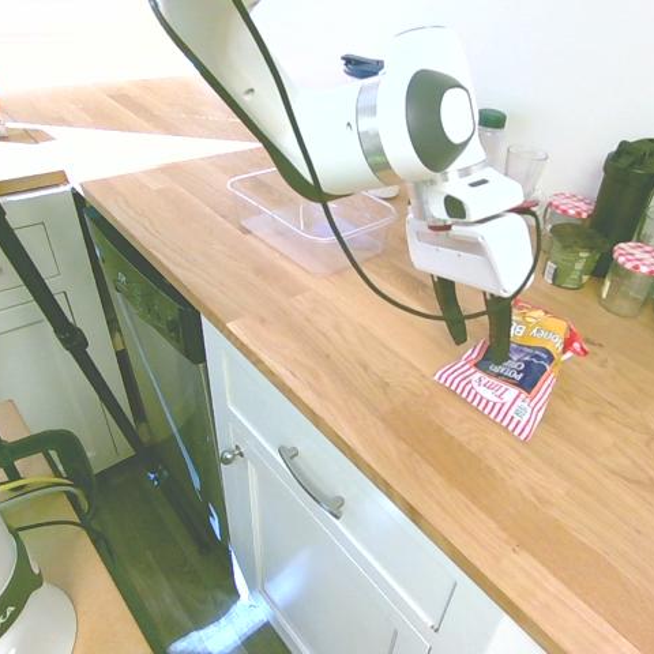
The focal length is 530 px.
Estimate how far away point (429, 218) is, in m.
0.55
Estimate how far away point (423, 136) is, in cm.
42.9
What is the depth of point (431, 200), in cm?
53.9
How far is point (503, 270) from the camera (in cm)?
50.9
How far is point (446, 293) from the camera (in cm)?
65.4
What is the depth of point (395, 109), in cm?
42.8
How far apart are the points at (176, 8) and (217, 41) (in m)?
0.03
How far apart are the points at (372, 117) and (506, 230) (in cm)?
16.5
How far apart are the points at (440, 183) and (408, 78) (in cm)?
12.2
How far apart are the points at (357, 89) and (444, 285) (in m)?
0.27
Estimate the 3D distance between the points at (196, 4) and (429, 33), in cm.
23.9
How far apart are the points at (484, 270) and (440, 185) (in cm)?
9.5
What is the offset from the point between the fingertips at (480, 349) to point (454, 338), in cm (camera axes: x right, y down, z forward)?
-2.7, -1.3, 3.0
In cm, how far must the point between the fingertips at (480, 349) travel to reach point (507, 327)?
6.9
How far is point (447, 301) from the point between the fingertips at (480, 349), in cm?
7.1
